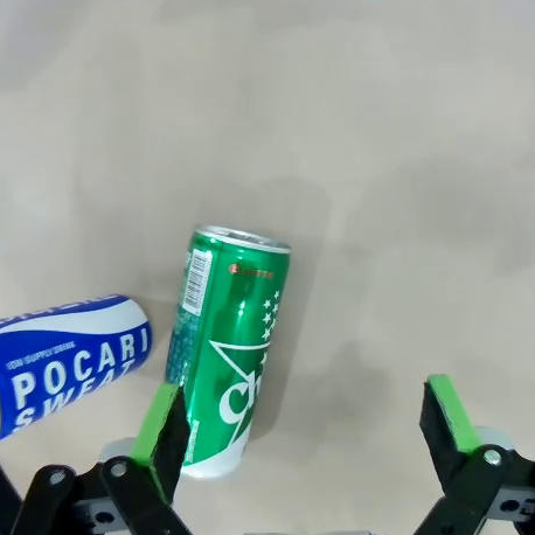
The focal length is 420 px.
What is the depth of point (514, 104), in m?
0.202
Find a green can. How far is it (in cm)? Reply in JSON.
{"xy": [235, 269], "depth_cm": 18.9}
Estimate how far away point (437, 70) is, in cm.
21.0
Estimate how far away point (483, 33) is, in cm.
20.2
